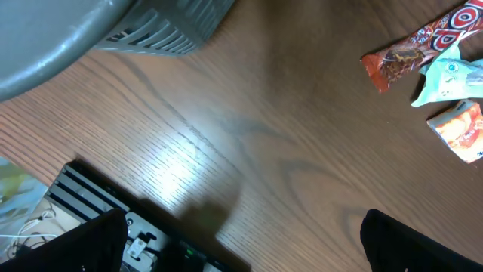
Input: I need the distance from the fingertips to the teal packet at [453, 75].
Output: About 32.4 centimeters
